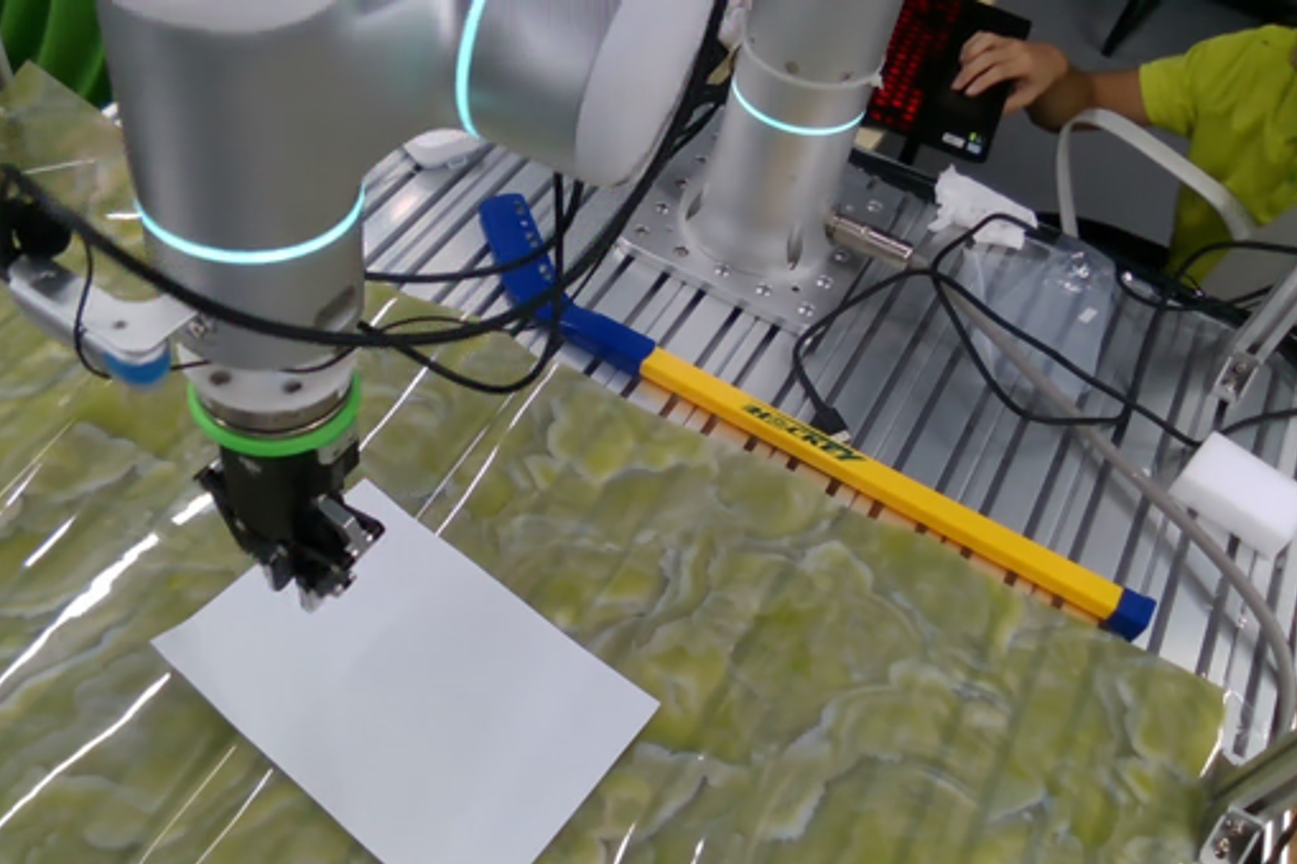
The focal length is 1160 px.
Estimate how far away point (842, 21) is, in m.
0.930
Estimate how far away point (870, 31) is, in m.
0.943
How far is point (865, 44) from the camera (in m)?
0.952
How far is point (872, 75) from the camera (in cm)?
99.3
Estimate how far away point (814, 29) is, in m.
0.940
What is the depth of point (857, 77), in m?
0.979
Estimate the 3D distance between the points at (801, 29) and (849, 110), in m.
0.096
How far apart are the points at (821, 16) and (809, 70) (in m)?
0.047
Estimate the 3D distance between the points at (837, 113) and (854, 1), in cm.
10.8
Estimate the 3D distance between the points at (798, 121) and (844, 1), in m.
0.115
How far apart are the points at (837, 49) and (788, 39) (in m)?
0.041
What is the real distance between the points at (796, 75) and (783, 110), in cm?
3.7
